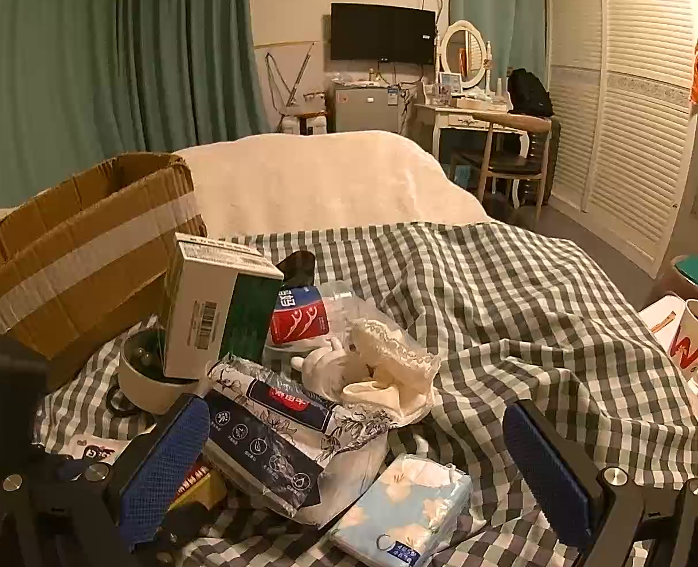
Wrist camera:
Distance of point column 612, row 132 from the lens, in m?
1.662 meters or so.
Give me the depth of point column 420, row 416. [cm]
Approximately 20.5 centimeters.
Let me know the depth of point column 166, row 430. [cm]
It's roughly 8.1 centimeters from the lens.
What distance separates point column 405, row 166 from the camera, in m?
That's 0.683 meters.
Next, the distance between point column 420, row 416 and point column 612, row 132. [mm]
Around 2456 millimeters.
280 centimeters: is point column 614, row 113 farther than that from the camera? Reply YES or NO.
NO
